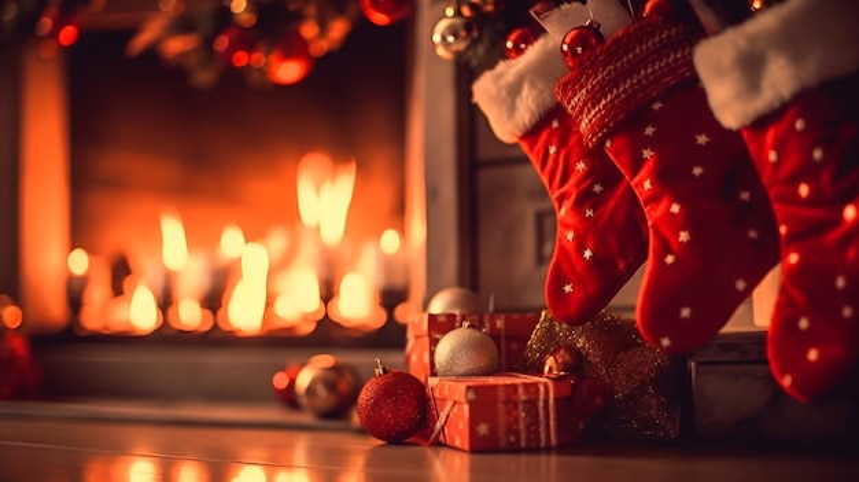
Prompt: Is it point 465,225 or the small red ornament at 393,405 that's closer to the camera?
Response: small red ornament at 393,405

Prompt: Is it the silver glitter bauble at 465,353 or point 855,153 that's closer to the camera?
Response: point 855,153

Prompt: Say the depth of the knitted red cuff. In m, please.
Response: 1.46

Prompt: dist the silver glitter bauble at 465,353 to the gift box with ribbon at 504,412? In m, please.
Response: 0.10

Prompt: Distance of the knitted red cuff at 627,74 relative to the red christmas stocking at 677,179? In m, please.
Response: 0.11

